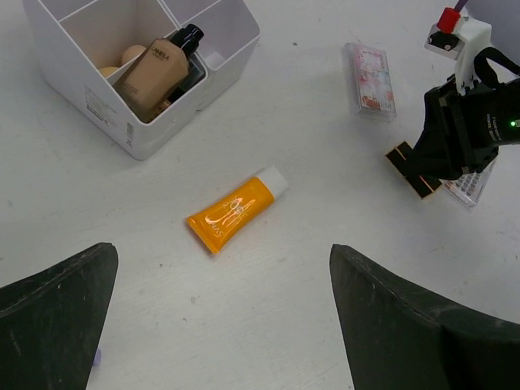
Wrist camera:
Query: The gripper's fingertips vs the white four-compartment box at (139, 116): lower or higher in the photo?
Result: Lower
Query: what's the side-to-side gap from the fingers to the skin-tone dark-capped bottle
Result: Left: 0.07 m
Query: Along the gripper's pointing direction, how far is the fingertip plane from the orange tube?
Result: About 0.17 m
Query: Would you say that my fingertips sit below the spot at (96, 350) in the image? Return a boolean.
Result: False
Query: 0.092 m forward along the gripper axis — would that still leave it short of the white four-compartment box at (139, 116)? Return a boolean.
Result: True
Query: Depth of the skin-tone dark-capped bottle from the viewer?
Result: About 0.34 m
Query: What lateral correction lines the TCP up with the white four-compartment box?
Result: Left: 0.08 m
